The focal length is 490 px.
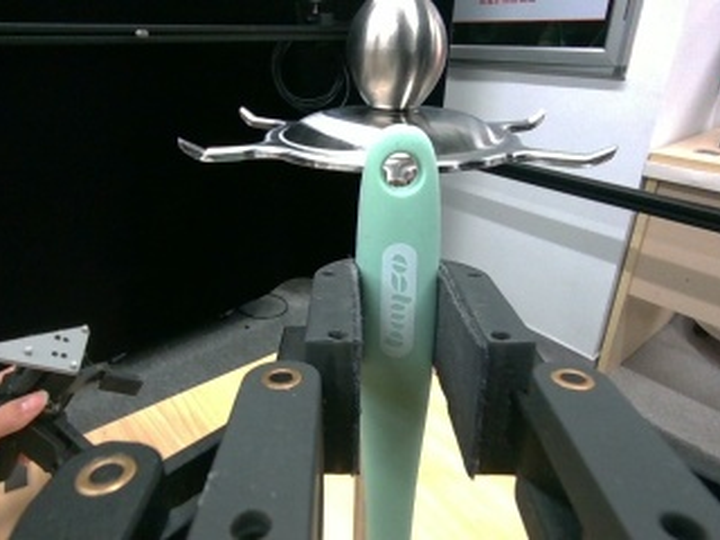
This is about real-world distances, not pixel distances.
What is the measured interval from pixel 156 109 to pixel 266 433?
150.4cm

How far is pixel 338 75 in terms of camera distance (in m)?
1.72

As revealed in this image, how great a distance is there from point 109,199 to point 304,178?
2.294 ft

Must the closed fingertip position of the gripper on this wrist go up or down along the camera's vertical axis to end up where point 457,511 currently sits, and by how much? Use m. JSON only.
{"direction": "down", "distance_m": 0.231}

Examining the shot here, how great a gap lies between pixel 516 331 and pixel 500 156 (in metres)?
0.08

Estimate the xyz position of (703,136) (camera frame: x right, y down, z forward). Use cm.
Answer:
(103.7, -40.5, 147.8)

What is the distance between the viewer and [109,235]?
141.3 cm

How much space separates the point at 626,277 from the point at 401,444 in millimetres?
1569

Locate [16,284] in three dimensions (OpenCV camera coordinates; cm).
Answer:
(-91.7, 3.9, 128.7)

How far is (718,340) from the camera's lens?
1.88 m

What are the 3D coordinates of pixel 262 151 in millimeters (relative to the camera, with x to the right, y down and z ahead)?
(-29, -35, 146)

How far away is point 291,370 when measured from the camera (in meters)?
0.07

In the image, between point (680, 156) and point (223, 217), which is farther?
point (223, 217)

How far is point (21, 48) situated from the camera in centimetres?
110.2

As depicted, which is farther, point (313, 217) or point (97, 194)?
point (313, 217)

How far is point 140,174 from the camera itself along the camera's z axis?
4.626 feet

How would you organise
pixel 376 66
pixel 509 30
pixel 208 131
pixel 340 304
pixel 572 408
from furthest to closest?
pixel 509 30 → pixel 208 131 → pixel 376 66 → pixel 340 304 → pixel 572 408

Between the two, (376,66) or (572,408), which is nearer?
(572,408)

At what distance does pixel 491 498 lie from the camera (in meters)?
0.49

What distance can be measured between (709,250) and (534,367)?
1.51 m

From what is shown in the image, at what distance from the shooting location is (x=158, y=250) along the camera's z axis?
154.5cm

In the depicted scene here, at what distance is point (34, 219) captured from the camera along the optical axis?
1256mm

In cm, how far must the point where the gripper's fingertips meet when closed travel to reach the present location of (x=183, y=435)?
53.2

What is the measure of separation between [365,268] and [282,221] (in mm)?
1783

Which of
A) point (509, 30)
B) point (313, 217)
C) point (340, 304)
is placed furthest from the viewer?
point (313, 217)

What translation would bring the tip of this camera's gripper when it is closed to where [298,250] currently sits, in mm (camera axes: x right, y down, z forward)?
(-257, -84, 1857)

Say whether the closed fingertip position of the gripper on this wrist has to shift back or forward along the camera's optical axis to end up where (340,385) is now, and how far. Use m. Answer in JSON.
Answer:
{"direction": "back", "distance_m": 0.036}
